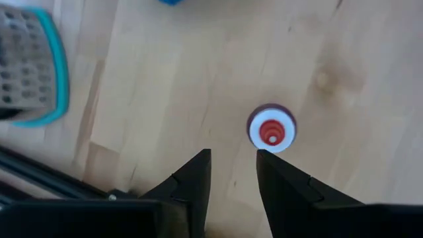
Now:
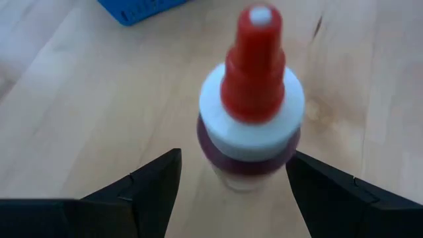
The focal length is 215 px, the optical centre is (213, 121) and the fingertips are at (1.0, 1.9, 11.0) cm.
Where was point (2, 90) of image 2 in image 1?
[98, 71]
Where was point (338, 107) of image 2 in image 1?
[343, 77]
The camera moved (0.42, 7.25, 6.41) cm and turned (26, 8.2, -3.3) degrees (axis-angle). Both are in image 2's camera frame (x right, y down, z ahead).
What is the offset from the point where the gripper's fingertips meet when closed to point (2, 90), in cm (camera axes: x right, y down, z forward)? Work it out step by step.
In image 1: (98, 71)
Lens distortion: small
Corrected for the turn = (98, 71) rotated by (-26, -8.2, 3.3) degrees = (56, 162)
Parallax in y = 162 - 90 = 72 px
Pixels from centre = 162 - 121 = 41 px
Depth = (focal length · move down - pixels from centre · move ahead) / parallax = (215 · 7.25 - 41 · 6.41) / 72 = (1558.75 - 262.81) / 72 = 1295.94 / 72 = 18.0 cm
Right of the camera ≈ -17.9 cm
Down from the camera ≈ -2.6 cm
From the fingertips = (right, down, depth) - fingertips = (-17.9, -2.6, 18.0) - (1.0, 1.9, 11.0) = (-18.9, -4.5, 7.0) cm
Between the fingers? no
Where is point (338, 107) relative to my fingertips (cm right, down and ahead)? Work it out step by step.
In image 1: (343, 77)
Lens distortion: small
Corrected for the turn = (343, 77) rotated by (-26, -8.2, 3.3) degrees = (305, 183)
Parallax in y = 183 - 107 = 76 px
Pixels from centre = 183 - 121 = 62 px
Depth = (focal length · move down - pixels from centre · move ahead) / parallax = (215 · 7.25 - 62 · 6.41) / 76 = (1558.75 - 397.42) / 76 = 1161.33 / 76 = 15.3 cm
Right of the camera = (x - centre x) · depth / focal length = (338 - 213) · 15.3 / 215 = 8.9 cm
Down from the camera = (y - centre y) · depth / focal length = (107 - 121) · 15.3 / 215 = -1.0 cm
From the fingertips = (right, down, depth) - fingertips = (8.9, -1.0, 15.3) - (1.0, 1.9, 11.0) = (7.9, -2.9, 4.3) cm
Between the fingers? no
